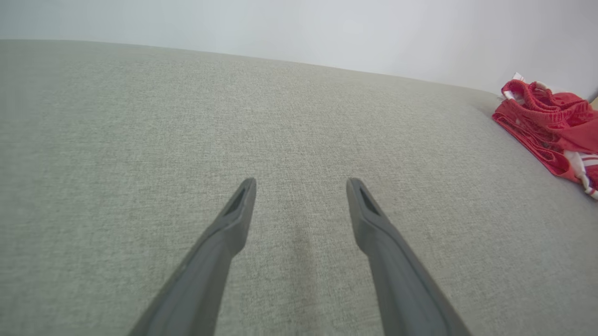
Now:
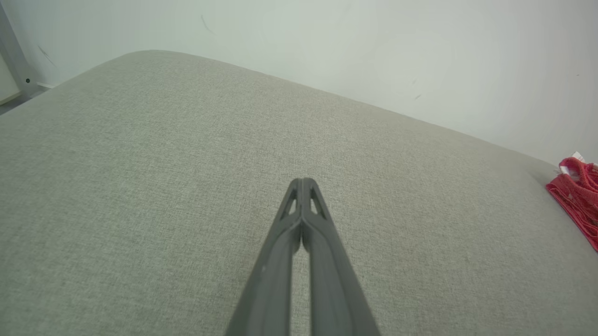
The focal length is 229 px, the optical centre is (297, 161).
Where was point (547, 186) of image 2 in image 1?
[494, 116]
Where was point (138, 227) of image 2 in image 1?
out of view
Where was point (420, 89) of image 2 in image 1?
[346, 36]
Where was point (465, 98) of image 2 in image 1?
[395, 39]
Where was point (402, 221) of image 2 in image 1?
[338, 212]
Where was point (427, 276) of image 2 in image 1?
hidden
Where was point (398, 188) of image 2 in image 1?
[328, 164]
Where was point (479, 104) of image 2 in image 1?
[409, 43]
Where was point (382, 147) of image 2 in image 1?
[304, 111]
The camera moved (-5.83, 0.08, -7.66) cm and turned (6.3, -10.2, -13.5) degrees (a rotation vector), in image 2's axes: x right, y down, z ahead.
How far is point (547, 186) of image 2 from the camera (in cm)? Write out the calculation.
Same point in image 1: (494, 116)
Lens distortion: too large to triangulate
Depth by eye: about 36.5 cm
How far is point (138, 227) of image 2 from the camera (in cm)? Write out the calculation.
Same point in image 1: out of view, so can't triangulate
Depth by eye: about 16.2 cm
